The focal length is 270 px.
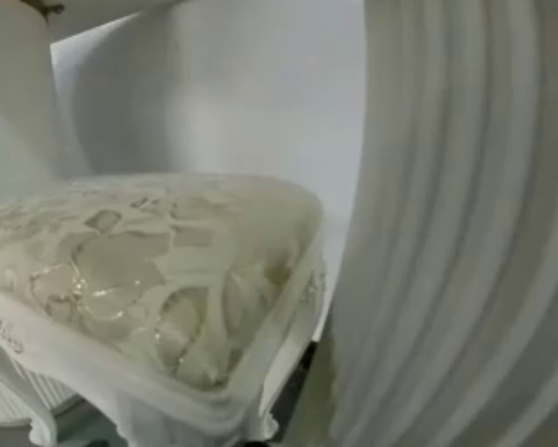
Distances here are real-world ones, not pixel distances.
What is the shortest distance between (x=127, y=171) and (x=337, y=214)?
1.527 ft

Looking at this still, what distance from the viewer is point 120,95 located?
1.780 feet

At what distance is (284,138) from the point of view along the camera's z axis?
0.497 metres

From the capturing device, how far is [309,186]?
50.4 centimetres

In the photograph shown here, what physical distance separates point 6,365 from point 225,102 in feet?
1.858

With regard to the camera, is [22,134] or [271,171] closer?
[22,134]

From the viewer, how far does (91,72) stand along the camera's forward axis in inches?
20.79

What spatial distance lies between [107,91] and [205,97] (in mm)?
247

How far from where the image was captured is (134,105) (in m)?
0.553

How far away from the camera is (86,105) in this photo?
548 mm

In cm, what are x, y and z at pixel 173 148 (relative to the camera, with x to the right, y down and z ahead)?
(-20.9, -16.8, 55.6)

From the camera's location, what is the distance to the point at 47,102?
0.297m

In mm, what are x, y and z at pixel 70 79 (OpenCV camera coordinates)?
(-470, -412, 544)

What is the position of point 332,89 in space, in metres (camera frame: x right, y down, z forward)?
(0.093, -0.212, 0.459)

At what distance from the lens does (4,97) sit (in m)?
0.233

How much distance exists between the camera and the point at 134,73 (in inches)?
21.19

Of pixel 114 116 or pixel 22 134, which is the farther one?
pixel 114 116

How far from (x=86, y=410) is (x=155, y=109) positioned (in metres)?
0.656

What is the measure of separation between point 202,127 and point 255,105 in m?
0.112

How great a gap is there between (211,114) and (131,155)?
0.719 feet
